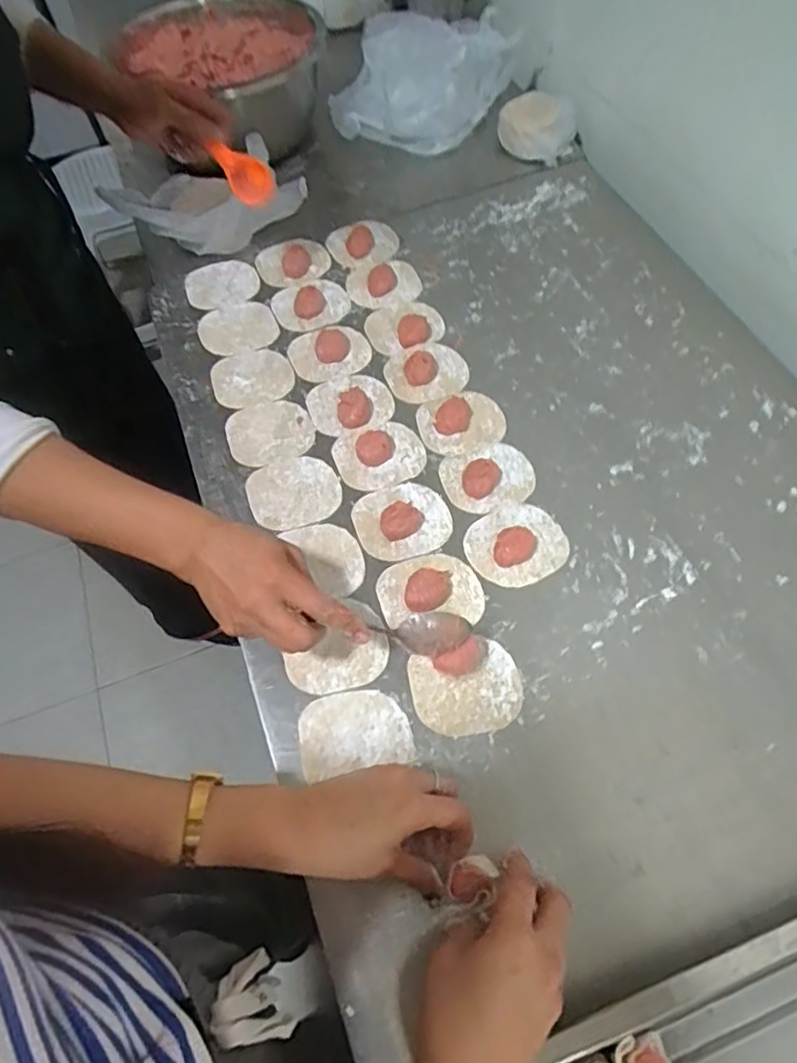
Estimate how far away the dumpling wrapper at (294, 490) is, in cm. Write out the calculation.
Endpoints: (249, 505), (340, 482)
Physical span ≈ 9.2 cm
Apparent span = √((340 − 249)² + (505 − 482)²) = 94 px
Focal length ≈ 620 px
Depth = focal length × physical span / apparent span = 620 × 9.2 / 94 = 60.7 cm
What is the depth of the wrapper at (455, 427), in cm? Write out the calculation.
Endpoints: (419, 436), (502, 412)
Physical span ≈ 8.8 cm
Apparent span = √((502 − 419)² + (436 − 412)²) = 86 px
Depth = focal length × physical span / apparent span = 620 × 8.8 / 86 = 63.4 cm
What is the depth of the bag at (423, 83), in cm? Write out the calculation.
Endpoints: (330, 96), (500, 95)
Physical span ≈ 23.5 cm
Apparent span = √((500 − 330)² + (96 − 95)²) = 170 px
Depth = focal length × physical span / apparent span = 620 × 23.5 / 170 = 85.7 cm
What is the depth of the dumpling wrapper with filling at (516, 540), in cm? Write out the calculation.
Endpoints: (462, 546), (569, 546)
Physical span ≈ 9.5 cm
Apparent span = 569 − 462 = 107 px
Depth = focal length × physical span / apparent span = 620 × 9.5 / 107 = 55.0 cm
